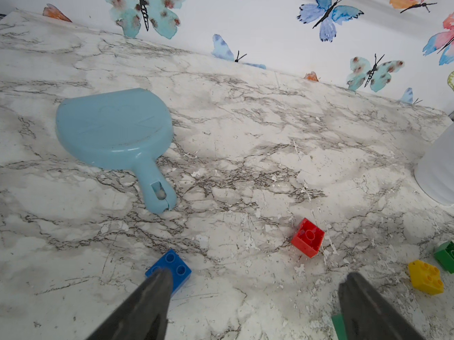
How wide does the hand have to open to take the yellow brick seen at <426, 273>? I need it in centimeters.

4.1 cm

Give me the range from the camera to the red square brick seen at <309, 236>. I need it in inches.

11.8 in

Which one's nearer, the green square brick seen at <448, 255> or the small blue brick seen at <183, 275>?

The small blue brick

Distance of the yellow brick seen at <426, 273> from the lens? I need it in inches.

12.4 in

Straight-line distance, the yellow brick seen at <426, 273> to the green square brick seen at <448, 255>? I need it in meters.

0.061 m

